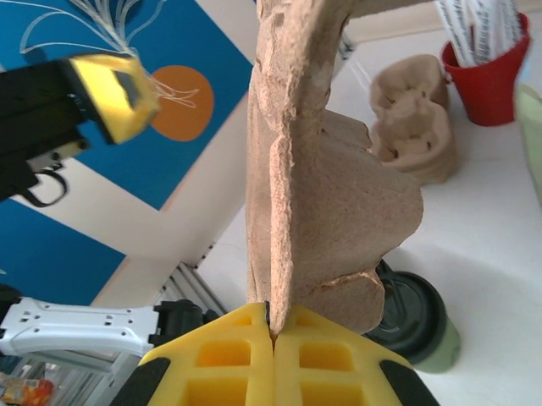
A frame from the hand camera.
Query: Looking at this photo, would you say the spot at (340, 101) is nearer to the camera than the spot at (503, 111)?
A) No
B) Yes
Result: A
Query: Distance from camera: which is greater, the spot at (172, 243) or the spot at (433, 337)?
A) the spot at (433, 337)
B) the spot at (172, 243)
Result: B
Query: Of the two, the spot at (273, 320) and the spot at (40, 320), which is closest to the camera?
A) the spot at (273, 320)
B) the spot at (40, 320)
Result: A
Query: depth from camera for the spot at (483, 142)
A) 474mm
B) 95mm
C) 278mm
D) 163mm
Result: A
